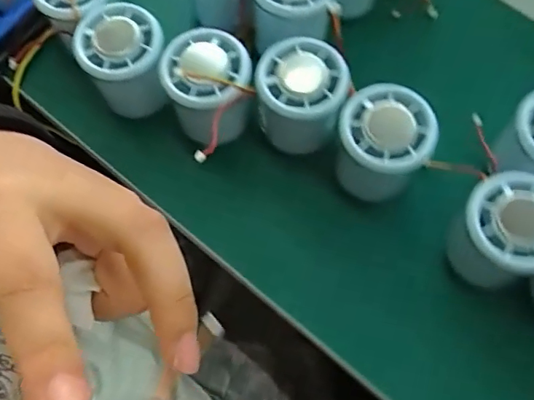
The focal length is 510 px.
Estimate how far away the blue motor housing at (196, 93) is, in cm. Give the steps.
Endpoints: (205, 27), (205, 146)
Actual size ≈ 7.9 cm
Size in the image = 146 − 27 = 119 px
Distance = focal length × actual size ÷ size in the image = 510 × 7.9 ÷ 119 = 33.9 cm
